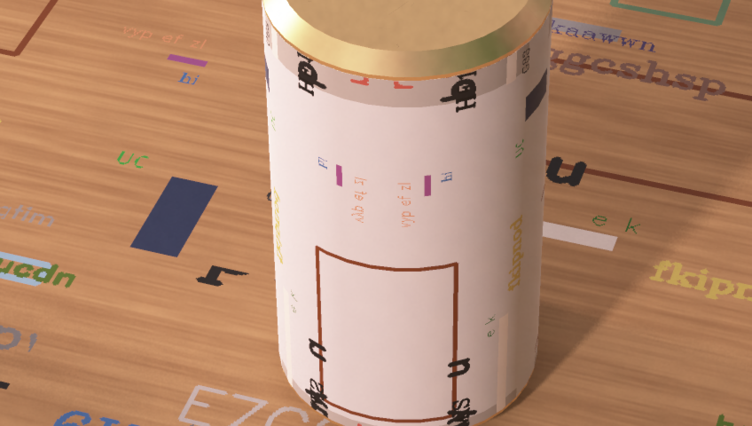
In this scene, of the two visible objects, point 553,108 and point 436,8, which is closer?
point 436,8

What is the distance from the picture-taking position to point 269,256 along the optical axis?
0.691 meters

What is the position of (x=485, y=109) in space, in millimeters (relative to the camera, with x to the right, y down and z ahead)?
(24, -23, 571)

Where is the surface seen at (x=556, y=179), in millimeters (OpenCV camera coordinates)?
(50, -9, 714)

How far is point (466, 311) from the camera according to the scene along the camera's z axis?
609mm

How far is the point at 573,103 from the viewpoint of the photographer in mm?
739

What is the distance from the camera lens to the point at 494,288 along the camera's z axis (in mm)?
610

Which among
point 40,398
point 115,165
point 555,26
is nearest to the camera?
point 40,398

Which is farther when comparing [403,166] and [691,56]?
[691,56]

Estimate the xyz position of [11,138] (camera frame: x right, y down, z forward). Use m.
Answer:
(-0.104, -0.021, 0.730)

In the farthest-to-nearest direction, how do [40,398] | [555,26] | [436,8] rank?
[555,26] → [40,398] → [436,8]

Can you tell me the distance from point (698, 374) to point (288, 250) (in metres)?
0.116

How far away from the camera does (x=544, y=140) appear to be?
602 millimetres

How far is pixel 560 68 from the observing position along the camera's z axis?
0.751 meters

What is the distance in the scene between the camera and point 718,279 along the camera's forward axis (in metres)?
0.683

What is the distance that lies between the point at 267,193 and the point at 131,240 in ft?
0.134

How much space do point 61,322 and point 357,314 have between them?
0.101 meters

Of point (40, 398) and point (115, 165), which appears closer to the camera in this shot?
point (40, 398)

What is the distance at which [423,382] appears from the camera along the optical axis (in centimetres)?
62.1

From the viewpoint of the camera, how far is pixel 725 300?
676 mm

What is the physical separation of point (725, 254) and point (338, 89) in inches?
6.51

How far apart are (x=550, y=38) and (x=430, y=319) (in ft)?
0.240

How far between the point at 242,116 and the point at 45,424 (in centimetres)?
12.9
